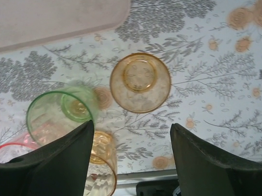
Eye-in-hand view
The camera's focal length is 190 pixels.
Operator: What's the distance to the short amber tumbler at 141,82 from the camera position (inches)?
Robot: Roughly 11.9 in from the viewpoint.
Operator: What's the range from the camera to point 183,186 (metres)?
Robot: Around 0.112 m.
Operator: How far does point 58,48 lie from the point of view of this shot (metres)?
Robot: 0.294 m from the camera.
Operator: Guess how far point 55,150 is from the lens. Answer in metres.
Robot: Point 55,150 sits about 0.089 m away.
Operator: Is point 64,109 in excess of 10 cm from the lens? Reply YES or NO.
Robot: YES
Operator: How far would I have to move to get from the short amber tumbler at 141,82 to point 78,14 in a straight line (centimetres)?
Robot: About 13.6 cm, straight-line.
